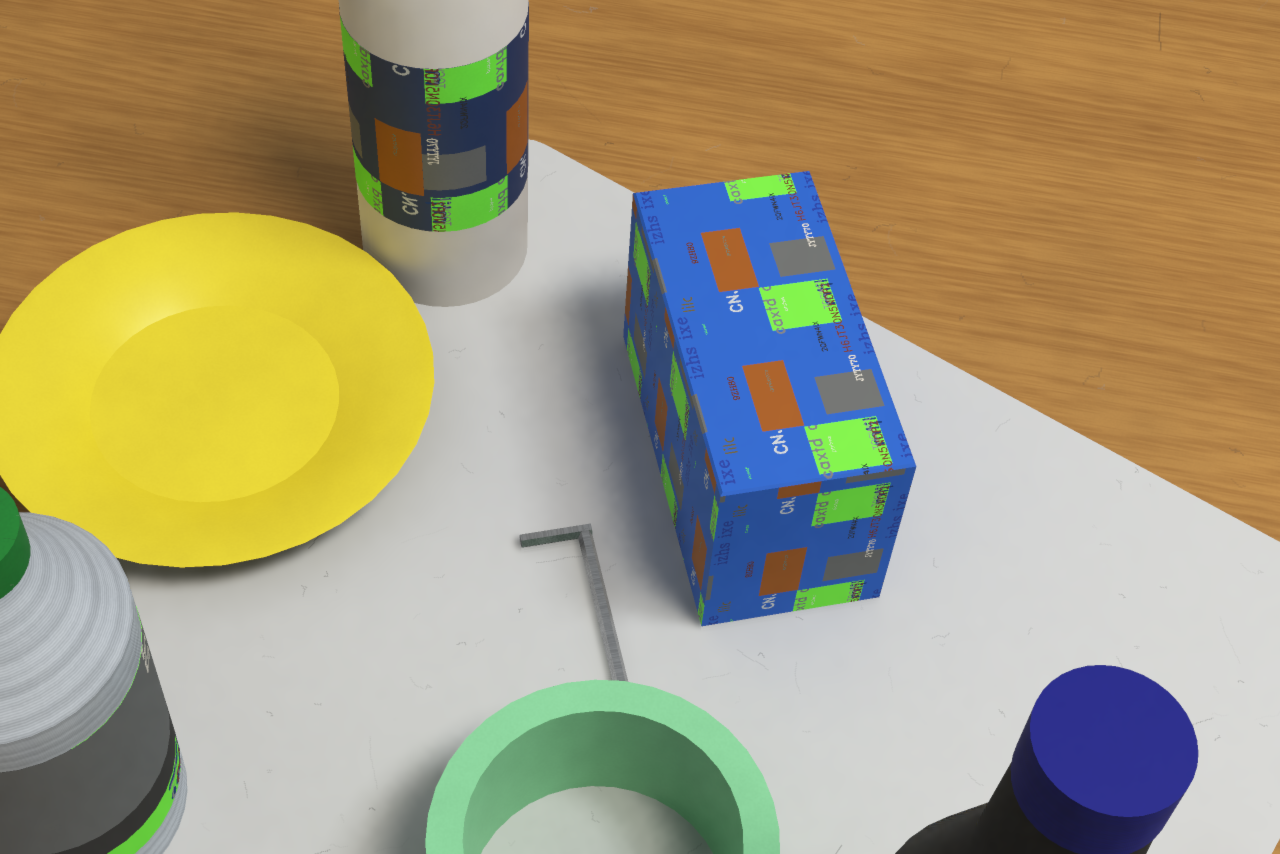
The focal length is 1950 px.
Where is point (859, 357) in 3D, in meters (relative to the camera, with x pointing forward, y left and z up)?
(0.595, -0.067, 0.021)

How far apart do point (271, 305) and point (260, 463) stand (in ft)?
0.220

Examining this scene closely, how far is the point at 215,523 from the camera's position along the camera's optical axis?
0.625 meters

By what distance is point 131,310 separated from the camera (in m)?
0.679

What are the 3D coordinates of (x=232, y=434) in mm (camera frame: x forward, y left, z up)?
(654, 136, -3)

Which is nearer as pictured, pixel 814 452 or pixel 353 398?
pixel 814 452

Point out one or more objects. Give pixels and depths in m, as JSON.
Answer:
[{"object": "plate", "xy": [211, 388], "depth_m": 0.665}]

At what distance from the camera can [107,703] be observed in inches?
19.47

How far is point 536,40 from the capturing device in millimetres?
782

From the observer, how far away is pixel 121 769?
0.519 m

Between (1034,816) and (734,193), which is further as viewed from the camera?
(734,193)

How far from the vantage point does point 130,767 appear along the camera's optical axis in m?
0.523

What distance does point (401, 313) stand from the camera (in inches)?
26.51

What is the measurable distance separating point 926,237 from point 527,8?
191mm

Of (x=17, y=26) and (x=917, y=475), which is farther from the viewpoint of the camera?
(x=17, y=26)

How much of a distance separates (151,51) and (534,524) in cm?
26.9

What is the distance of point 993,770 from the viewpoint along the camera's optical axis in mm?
599

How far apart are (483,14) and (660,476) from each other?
6.50 inches
